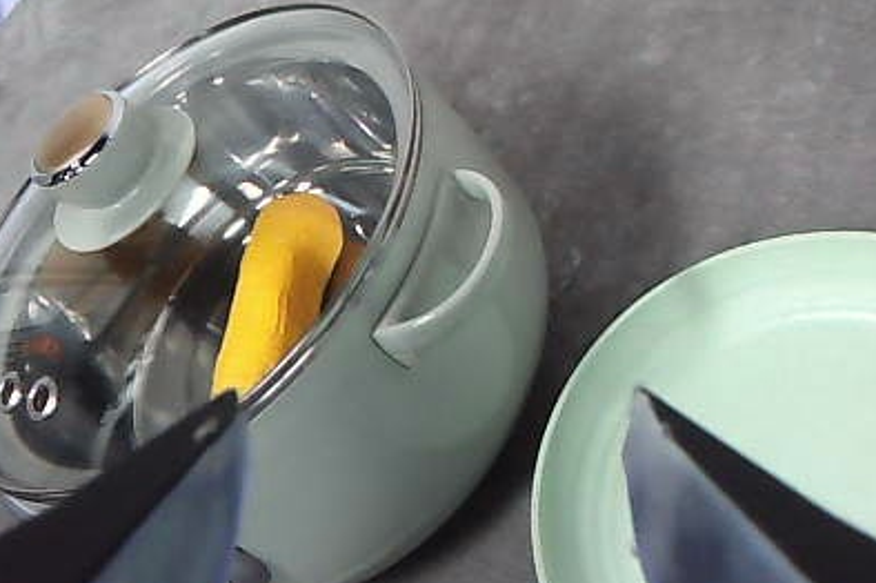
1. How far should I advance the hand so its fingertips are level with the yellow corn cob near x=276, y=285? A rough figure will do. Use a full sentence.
Ignoring sideways offset, the yellow corn cob near x=276, y=285 is ahead of the fingertips along the gripper's pointing direction by 29 cm.
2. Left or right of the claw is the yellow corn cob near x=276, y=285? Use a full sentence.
From the hand's current position, the yellow corn cob near x=276, y=285 is to the left.
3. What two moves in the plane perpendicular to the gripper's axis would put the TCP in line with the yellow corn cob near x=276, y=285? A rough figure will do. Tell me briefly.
You'd move 7 cm left and 12 cm down.
